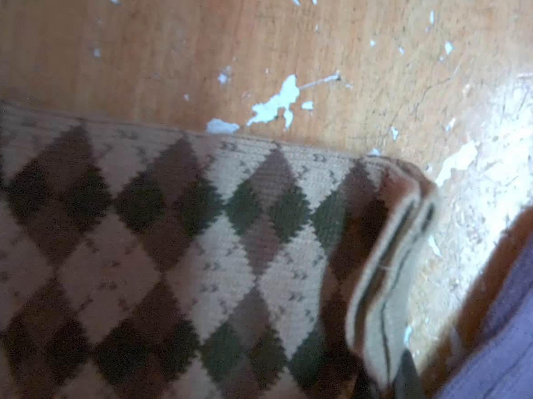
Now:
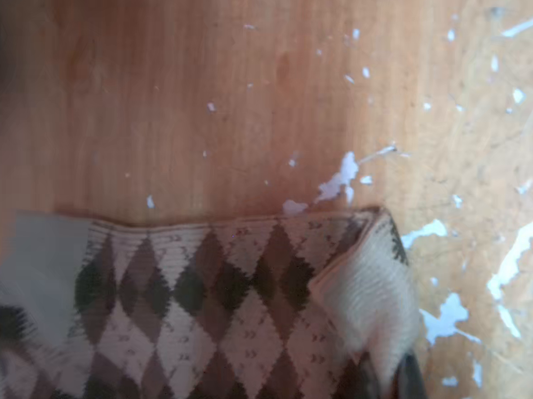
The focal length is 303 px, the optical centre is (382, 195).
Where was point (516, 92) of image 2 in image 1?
[447, 44]
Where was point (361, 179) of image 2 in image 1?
[302, 104]
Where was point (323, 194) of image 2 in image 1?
[258, 116]
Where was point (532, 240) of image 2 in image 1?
[453, 170]
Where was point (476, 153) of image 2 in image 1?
[412, 92]
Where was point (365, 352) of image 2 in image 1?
moved
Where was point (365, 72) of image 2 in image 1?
out of view
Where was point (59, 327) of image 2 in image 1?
out of view
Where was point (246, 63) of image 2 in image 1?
out of view
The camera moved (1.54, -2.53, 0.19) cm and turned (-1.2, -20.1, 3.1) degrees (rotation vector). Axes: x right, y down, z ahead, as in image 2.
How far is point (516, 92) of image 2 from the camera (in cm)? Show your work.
Same point in image 1: (447, 44)
Lens distortion: small, but non-square pixels can throw off triangulation
Depth ≈ 8.9 cm
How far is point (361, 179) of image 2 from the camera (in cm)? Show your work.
Same point in image 1: (302, 104)
Lens distortion: small, but non-square pixels can throw off triangulation
Depth ≈ 10.3 cm
